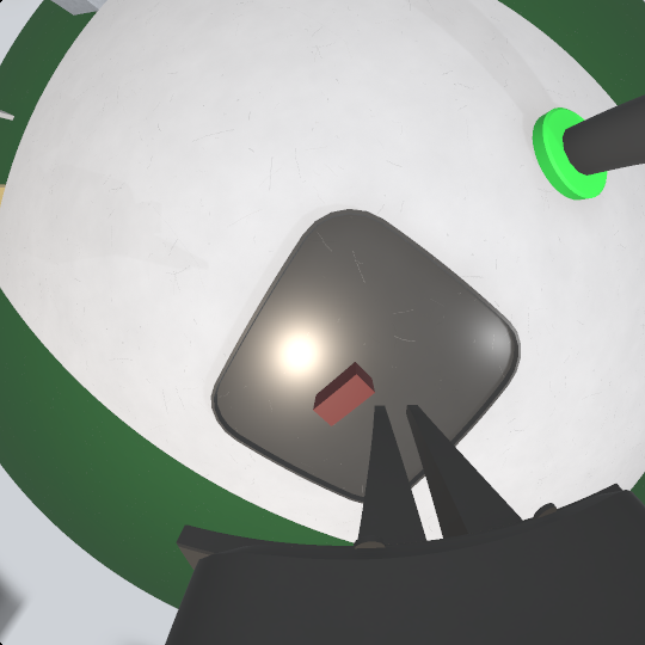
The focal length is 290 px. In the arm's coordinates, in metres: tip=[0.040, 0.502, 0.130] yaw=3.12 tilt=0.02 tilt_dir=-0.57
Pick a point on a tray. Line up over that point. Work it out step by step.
Tray: at (372, 325)
Going straight down, the gripper lands at: (370, 330)
Offset right in the image ≈ 0.001 m
Offset up in the image ≈ 0.004 m
Image right, in the arm's axes = (cos(yaw), sin(yaw)) = (cos(3.12), sin(3.12)) = (-1.000, 0.022)
Image up, in the arm's axes = (-sin(yaw), cos(yaw)) = (-0.022, -1.000)
Move = offset right × image right + offset up × image up = 0.001 × (-1.000, 0.022) + 0.004 × (-0.022, -1.000) = (-0.001, -0.004) m
New position = tip + move = (0.040, 0.502) + (-0.001, -0.004) = (0.039, 0.498) m
Length of the move = √((-0.001)² + (-0.004)²) = 0.004 m
Lined up before the move (within 0.02 m)? 0.004 < 0.02, so yes
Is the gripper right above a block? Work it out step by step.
Block: at (343, 394)
Going straight down, the gripper lands at: (370, 330)
Offset right in the image ≈ -0.020 m
Offset up in the image ≈ -0.042 m
Image right, in the arm's axes = (cos(yaw), sin(yaw)) = (cos(3.12), sin(3.12)) = (-1.000, 0.022)
Image up, in the arm's axes = (-sin(yaw), cos(yaw)) = (-0.022, -1.000)
Move = offset right × image right + offset up × image up = -0.020 × (-1.000, 0.022) + (-0.042) × (-0.022, -1.000) = (0.021, 0.042) m
New position = tip + move = (0.040, 0.502) + (0.021, 0.042) = (0.061, 0.544) m
Length of the move = √(0.021² + 0.042²) = 0.047 m
Lined up (within 0.02 m)? 0.047 ≥ 0.02, so no
